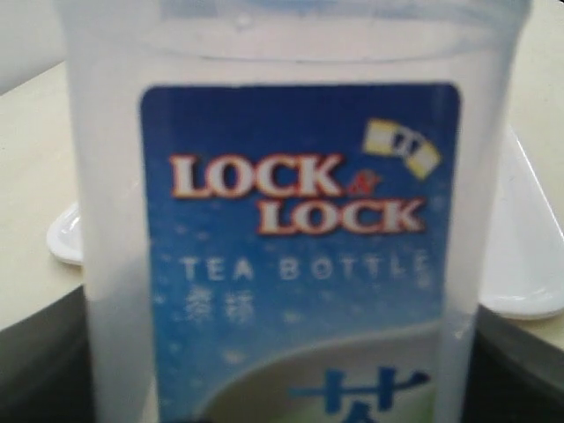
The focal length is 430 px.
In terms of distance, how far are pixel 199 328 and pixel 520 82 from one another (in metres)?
0.401

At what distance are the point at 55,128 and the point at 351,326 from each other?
379 millimetres

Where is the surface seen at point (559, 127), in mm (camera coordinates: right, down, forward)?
(194, -45, 305)

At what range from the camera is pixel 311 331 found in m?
0.063

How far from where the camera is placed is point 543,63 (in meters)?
0.412

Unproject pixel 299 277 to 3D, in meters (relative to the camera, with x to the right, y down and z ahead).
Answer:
(0.003, 0.012, 0.062)

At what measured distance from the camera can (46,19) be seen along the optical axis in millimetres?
561

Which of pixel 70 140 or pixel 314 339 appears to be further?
pixel 70 140

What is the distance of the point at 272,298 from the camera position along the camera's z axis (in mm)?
62

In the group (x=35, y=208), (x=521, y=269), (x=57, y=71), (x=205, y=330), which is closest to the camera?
(x=205, y=330)

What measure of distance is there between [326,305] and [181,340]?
22mm

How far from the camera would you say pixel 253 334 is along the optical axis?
6.2cm

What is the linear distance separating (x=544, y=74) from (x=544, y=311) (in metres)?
0.294

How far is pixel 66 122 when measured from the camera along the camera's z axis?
38.5cm

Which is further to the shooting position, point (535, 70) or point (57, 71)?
point (57, 71)

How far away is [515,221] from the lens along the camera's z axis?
0.727 ft

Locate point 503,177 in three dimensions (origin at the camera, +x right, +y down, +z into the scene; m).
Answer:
(0.130, -0.008, 0.254)

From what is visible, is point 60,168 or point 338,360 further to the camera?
point 60,168

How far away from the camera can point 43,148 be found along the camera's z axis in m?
0.343

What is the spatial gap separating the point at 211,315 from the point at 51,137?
1.163ft

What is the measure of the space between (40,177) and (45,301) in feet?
0.427

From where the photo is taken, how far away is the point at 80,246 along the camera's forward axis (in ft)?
0.747

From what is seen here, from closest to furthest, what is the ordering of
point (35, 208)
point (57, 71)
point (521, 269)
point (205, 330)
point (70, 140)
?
point (205, 330) → point (521, 269) → point (35, 208) → point (70, 140) → point (57, 71)
